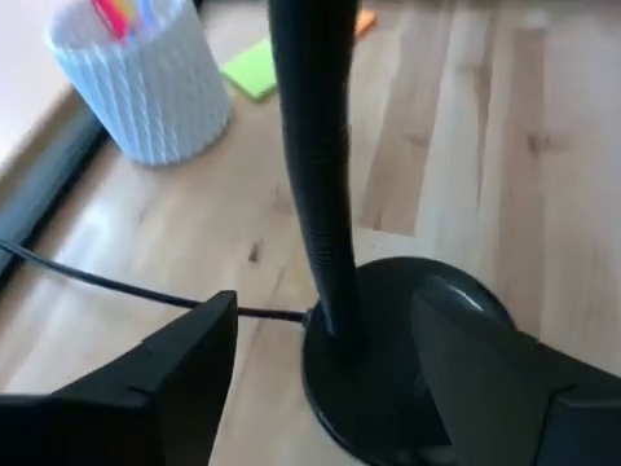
How far into the scene is the spot at pixel (x=439, y=249), counting from the camera (cm)? Round it.

31

How far away does the spot at pixel (x=546, y=233) sit from the point where this was shot (cm)? Round it.

30

Give me the range from the camera to the spot at pixel (x=243, y=180). Use cm. Round it.

37

